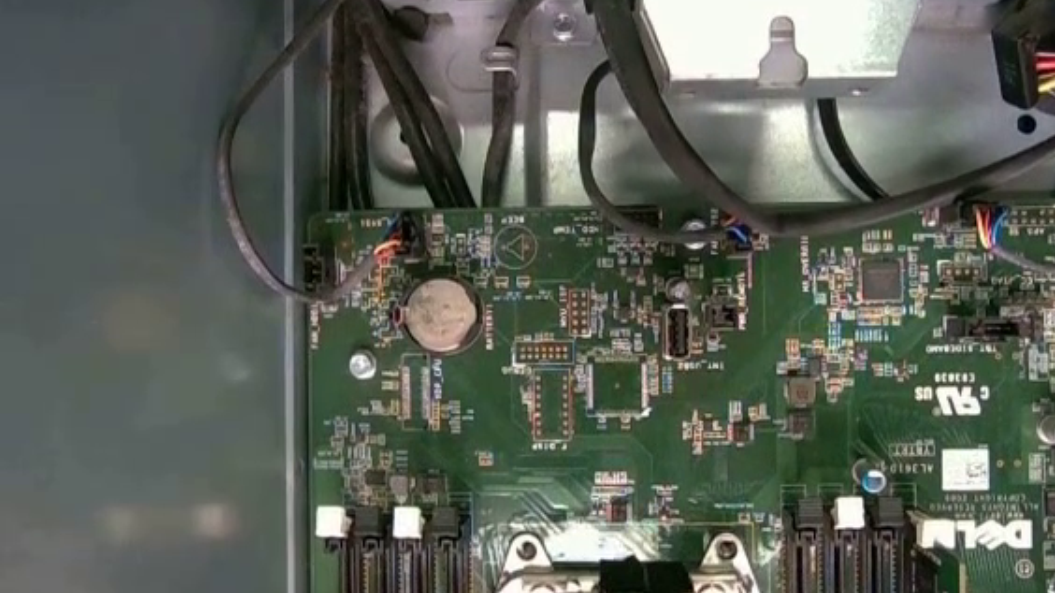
In the photo, is the green circuit board at (618, 332) further right or further left than the round silver coin battery at (444, 315)? -> right
is a 3.9 centimetres opening between the fingers too small for the round silver coin battery at (444, 315)? (yes/no) -> no
